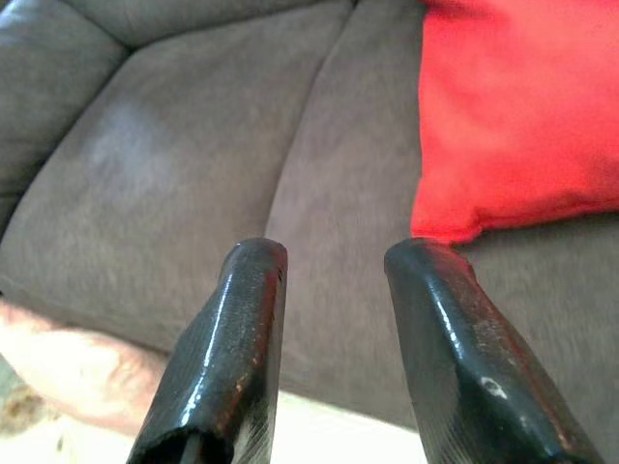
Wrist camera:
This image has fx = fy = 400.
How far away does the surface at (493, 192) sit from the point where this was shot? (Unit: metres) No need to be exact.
Its depth is about 0.25 metres.
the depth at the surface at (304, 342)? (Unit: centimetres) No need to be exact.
Roughly 37 centimetres from the viewpoint.
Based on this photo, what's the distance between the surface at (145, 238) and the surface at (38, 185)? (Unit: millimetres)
Close to 306 millimetres.
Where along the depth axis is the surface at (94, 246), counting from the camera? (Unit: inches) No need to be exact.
Close to 20 inches.
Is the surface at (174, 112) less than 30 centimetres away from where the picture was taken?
Nope
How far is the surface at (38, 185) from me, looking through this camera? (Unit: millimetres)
Looks like 639 millimetres.
